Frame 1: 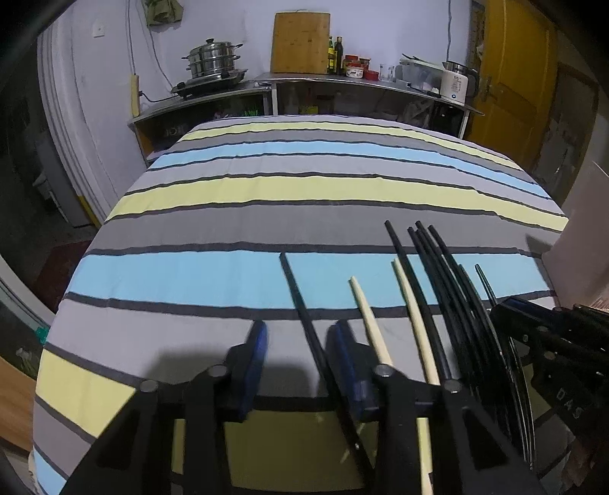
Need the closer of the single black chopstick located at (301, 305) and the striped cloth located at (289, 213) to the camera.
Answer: the single black chopstick
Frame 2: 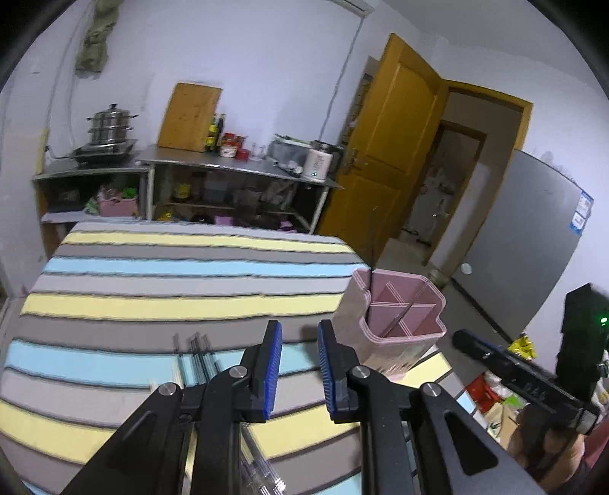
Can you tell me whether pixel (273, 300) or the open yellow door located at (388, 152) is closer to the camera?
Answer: pixel (273, 300)
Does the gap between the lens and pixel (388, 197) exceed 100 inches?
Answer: nope
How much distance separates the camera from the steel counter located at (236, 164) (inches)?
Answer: about 45.6 inches
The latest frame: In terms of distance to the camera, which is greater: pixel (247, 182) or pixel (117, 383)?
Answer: pixel (247, 182)
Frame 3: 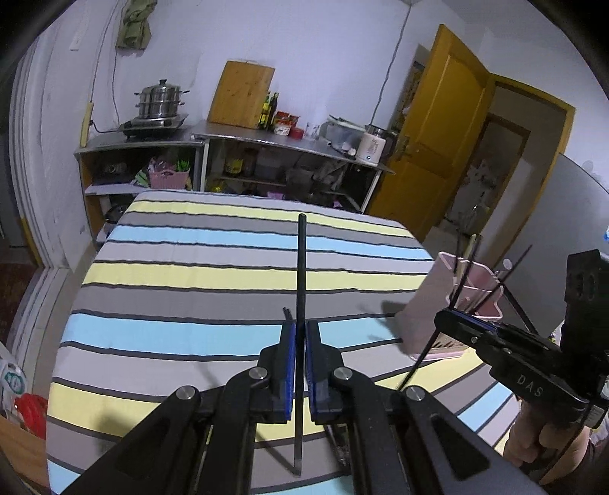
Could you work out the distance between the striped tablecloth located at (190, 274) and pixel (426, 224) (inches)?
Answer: about 83.1 inches
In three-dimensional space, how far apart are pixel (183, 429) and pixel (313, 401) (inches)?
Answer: about 1.7 inches
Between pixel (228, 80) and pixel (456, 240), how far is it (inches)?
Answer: about 138.9 inches
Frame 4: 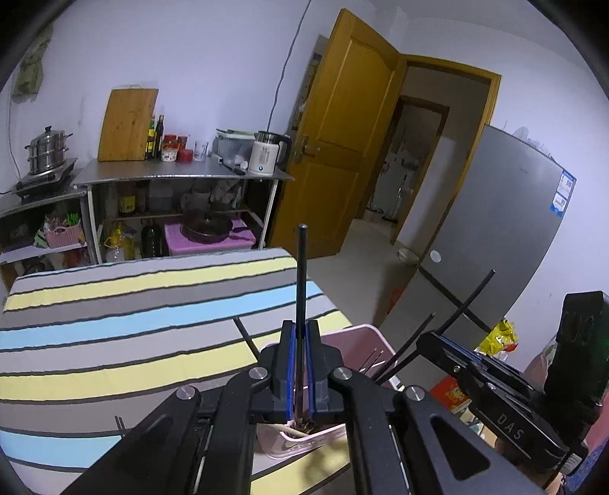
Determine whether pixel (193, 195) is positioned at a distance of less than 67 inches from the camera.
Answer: yep
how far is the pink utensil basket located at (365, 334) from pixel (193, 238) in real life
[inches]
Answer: about 46.4 inches
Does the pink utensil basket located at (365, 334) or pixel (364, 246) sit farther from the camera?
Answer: pixel (364, 246)
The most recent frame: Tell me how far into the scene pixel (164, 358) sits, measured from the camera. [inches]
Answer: about 11.3 inches
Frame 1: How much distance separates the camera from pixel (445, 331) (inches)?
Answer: about 4.8 inches
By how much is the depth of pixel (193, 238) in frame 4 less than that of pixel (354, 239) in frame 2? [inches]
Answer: 27.6 inches
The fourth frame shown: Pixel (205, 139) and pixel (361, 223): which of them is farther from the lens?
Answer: pixel (361, 223)
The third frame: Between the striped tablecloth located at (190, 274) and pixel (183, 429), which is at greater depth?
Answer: the striped tablecloth located at (190, 274)
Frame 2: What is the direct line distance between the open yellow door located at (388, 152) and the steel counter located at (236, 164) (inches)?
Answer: about 43.1 inches
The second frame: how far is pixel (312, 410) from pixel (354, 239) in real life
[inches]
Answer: about 69.0 inches
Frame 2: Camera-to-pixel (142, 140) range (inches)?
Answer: about 42.0 inches
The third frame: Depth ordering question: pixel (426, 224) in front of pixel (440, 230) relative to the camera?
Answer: yep
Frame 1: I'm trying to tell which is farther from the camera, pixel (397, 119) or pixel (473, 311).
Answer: pixel (397, 119)
